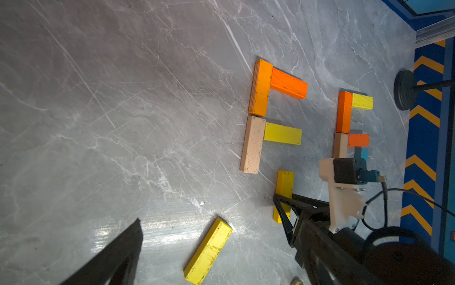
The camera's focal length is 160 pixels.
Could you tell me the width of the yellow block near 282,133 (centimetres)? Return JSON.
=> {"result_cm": 3.0}
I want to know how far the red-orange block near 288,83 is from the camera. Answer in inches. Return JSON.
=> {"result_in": 11.5}
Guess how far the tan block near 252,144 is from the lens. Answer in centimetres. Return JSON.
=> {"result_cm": 26.5}
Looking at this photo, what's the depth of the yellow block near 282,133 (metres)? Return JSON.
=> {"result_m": 0.290}
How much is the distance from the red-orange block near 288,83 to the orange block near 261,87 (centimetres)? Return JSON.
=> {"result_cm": 6.3}
